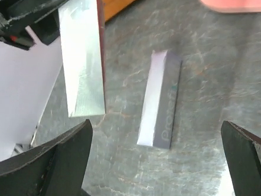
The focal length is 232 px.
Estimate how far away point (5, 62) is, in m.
0.66
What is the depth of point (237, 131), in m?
0.12
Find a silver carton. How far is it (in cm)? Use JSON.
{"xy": [160, 98], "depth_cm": 38.7}
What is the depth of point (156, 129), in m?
0.38
